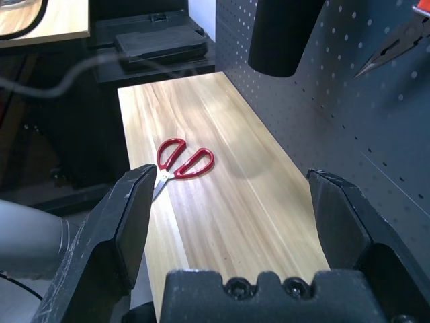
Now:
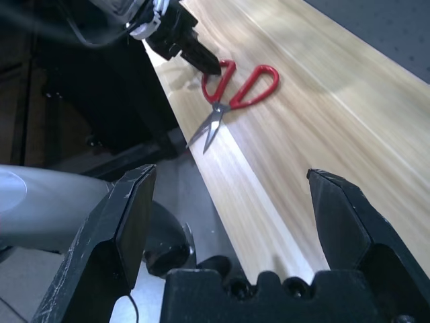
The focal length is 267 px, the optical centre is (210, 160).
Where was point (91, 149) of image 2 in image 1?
[53, 181]
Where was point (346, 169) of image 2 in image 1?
[242, 236]
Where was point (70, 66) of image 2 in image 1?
[54, 108]
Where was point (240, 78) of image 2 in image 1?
[187, 154]
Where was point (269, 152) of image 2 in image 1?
[193, 215]
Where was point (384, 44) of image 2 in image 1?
[289, 150]
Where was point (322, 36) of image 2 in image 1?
[252, 133]
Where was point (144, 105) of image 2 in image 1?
[113, 152]
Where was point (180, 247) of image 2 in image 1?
hidden
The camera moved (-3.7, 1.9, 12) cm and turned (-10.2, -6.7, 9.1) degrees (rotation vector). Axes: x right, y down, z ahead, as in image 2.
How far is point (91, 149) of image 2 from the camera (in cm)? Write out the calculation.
Match in image 1: (53, 181)
Lens distortion: small
Without the rotation = (53, 181) rotated by (10.2, 6.7, -9.1) degrees = (94, 154)
Parallax in y = 154 − 149 = 5 px, too small to triangulate
Estimated depth ≈ 119.7 cm
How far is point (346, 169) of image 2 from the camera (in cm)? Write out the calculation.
Match in image 1: (242, 236)
Lens distortion: small
Without the rotation = (242, 236) rotated by (10.2, 6.7, -9.1) degrees = (281, 180)
Parallax in x = 281 − 346 = -65 px
Pixels from centre = 281 − 210 = 71 px
Depth = (focal length × move right − pixels from centre × move ahead) / parallax = (267 × (-3.7) − 71 × 12) / (-65) = (-987.9 − 852) / (-65) = -1839.9 / (-65) = 28.3 cm
